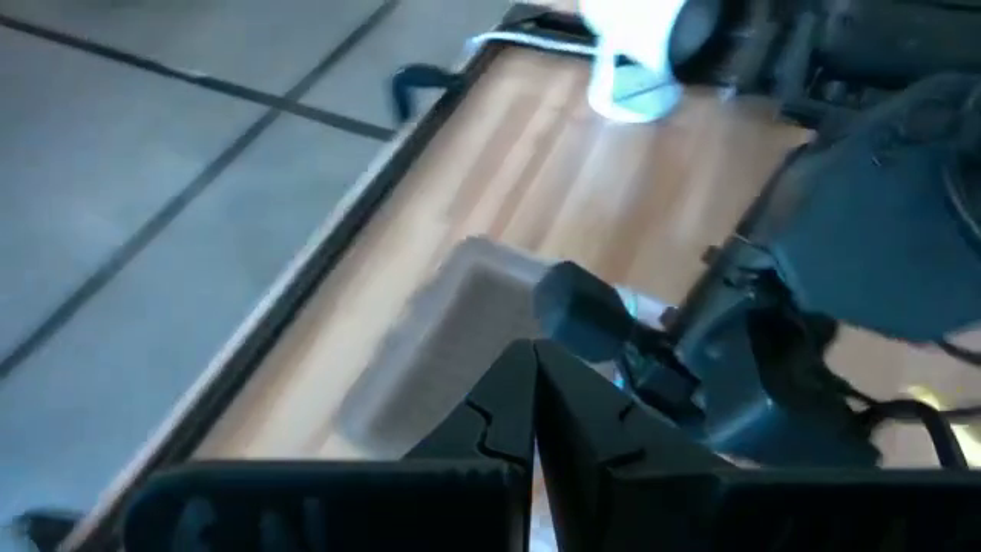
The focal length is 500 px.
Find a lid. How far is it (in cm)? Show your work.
Pixel: (462, 313)
Endpoints: (359, 448), (529, 253)
Size in the image = sqrt((529 - 359)**2 + (448 - 253)**2) = 259 px
Real size ~ 24.0 cm
Depth = focal length * real size / size in the image = 500 * 24.0 / 259 = 46.3 cm
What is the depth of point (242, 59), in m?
2.312
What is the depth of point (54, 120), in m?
2.120
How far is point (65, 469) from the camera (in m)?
1.275
